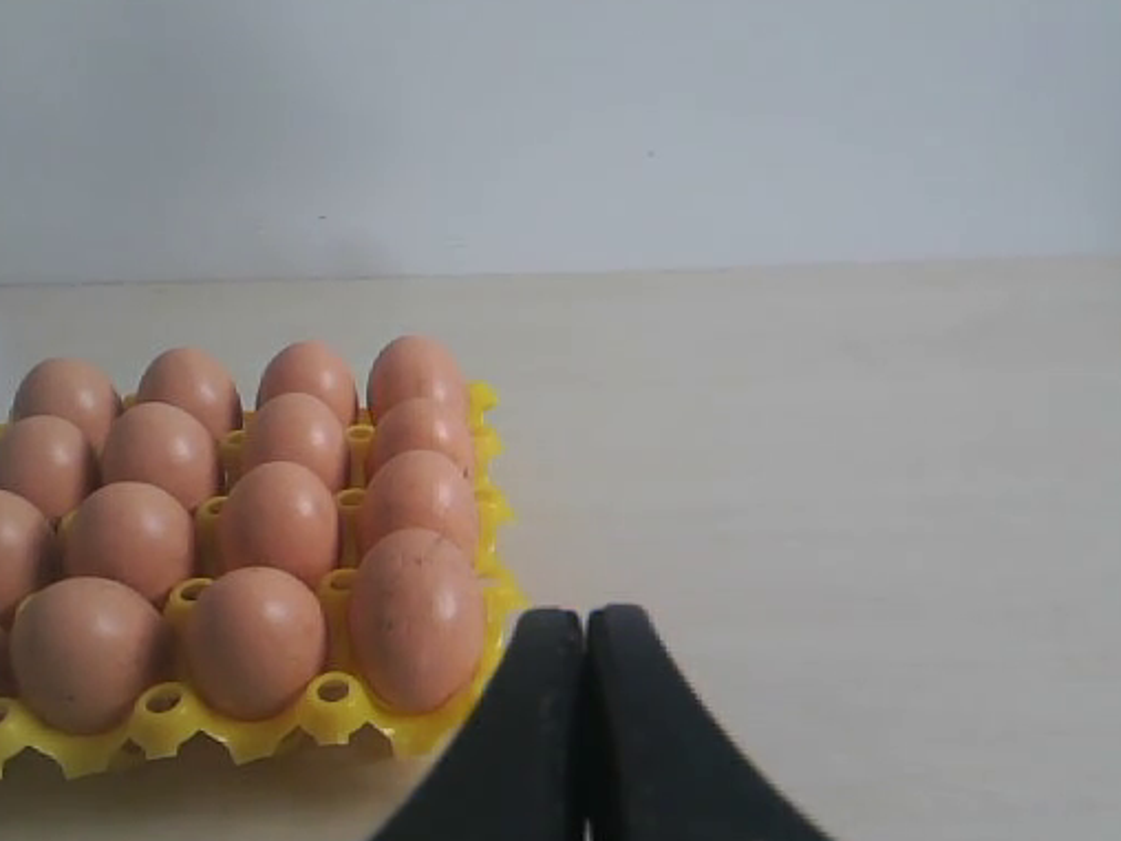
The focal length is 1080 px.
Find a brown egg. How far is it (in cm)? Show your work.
Location: (254, 632)
Opposite edges: (254, 568), (254, 718)
Size in pixels = 718 - 568 = 150 px
Physical size ≈ 4.4 cm
Depth = focal length × physical size / size in pixels = 1080 × 4.4 / 150 = 31.7 cm
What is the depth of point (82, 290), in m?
0.699
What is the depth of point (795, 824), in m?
0.076
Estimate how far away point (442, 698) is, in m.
0.334
